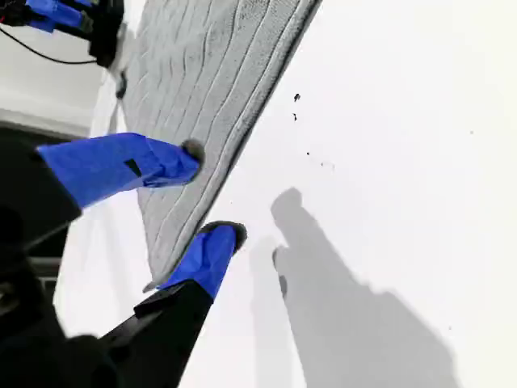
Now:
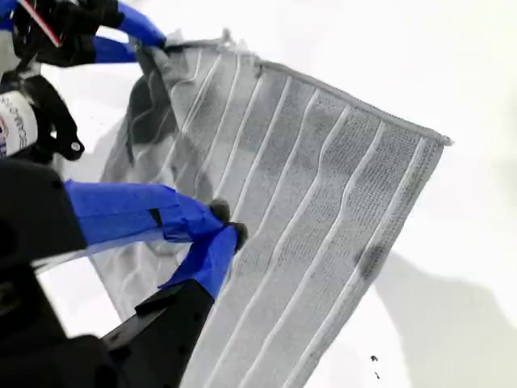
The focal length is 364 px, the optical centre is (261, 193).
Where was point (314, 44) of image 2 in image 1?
out of view
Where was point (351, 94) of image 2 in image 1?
out of view
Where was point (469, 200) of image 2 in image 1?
out of view
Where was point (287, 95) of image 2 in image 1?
out of view
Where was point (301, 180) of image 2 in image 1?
out of view
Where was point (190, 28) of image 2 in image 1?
out of view
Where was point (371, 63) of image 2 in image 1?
out of view
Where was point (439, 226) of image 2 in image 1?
out of view
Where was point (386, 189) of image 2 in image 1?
out of view
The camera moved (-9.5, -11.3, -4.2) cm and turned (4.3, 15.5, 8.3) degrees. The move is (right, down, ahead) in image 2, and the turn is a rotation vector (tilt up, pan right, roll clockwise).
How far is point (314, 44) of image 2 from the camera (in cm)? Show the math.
Same point in image 1: out of view, so can't triangulate
Estimated depth ~ 22.6 cm
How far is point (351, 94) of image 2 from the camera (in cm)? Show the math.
Same point in image 1: out of view, so can't triangulate
Estimated depth ~ 20.8 cm
